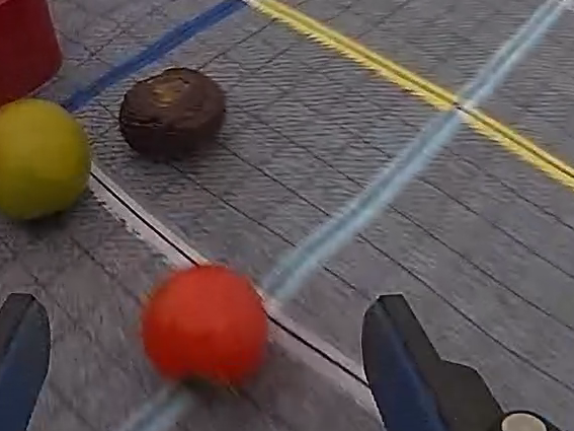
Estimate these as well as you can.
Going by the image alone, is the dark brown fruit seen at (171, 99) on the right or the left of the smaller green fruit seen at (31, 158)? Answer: Right
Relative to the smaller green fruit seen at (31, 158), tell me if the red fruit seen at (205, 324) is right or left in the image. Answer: Right
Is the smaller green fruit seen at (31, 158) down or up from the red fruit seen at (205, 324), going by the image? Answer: Up
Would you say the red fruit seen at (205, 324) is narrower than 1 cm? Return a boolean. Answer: False
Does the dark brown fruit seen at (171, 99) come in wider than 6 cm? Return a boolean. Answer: False
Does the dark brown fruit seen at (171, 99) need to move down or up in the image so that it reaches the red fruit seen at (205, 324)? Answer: Down
